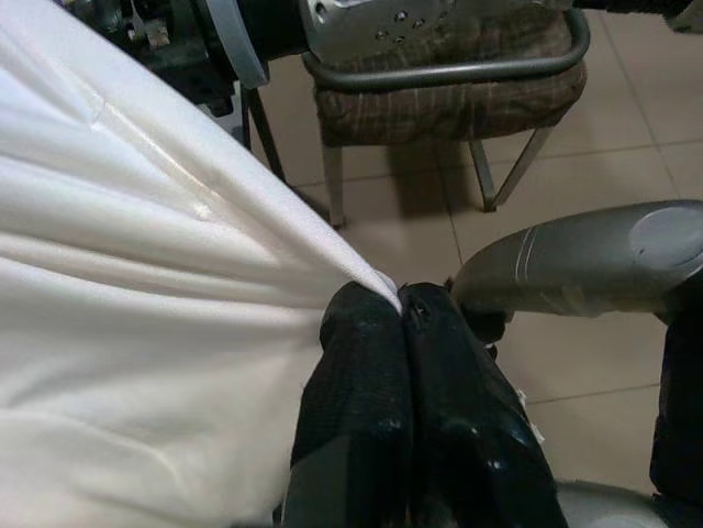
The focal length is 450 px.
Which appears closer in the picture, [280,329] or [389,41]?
[280,329]

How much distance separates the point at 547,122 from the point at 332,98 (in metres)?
0.341

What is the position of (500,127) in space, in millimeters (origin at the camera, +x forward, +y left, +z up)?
(699, -229, 217)

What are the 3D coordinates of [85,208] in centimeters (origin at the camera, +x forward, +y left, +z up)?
(9.8, 5.9, 1.3)

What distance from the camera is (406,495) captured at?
0.062 metres

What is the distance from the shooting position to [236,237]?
0.098 m

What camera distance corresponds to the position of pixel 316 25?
0.202m

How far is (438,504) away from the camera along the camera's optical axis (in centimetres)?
6.1

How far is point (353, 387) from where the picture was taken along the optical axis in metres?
0.061

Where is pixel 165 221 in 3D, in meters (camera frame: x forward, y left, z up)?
(0.099, 0.042, 0.010)

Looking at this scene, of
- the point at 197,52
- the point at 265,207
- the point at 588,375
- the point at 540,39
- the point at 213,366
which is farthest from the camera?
the point at 588,375

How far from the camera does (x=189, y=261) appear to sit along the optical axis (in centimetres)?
10.2

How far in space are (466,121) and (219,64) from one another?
541 mm

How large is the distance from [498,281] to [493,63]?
1.064ft

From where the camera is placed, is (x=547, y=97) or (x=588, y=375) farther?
(x=588, y=375)

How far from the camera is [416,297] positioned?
83 millimetres

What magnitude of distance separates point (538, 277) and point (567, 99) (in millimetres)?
366

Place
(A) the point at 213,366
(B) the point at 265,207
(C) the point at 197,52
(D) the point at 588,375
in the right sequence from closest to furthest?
(B) the point at 265,207, (A) the point at 213,366, (C) the point at 197,52, (D) the point at 588,375

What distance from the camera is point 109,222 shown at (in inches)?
3.87

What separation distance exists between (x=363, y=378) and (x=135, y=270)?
6.7 cm

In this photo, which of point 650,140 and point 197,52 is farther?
point 650,140

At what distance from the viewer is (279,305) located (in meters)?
0.102

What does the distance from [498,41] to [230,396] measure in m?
0.681
